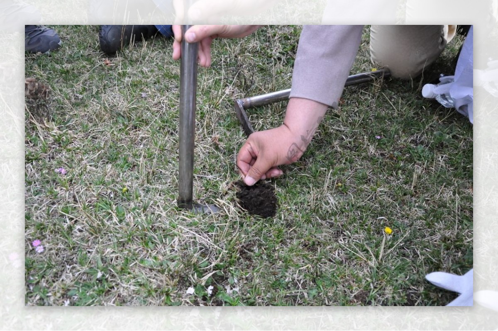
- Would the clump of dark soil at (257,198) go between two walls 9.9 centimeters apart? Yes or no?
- yes
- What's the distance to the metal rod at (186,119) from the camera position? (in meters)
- 1.133 meters
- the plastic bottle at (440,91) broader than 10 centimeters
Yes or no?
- no
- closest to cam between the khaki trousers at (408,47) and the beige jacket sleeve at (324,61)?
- the beige jacket sleeve
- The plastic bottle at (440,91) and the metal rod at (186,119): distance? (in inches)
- 25.9 inches
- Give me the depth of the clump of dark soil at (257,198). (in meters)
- 1.247 meters
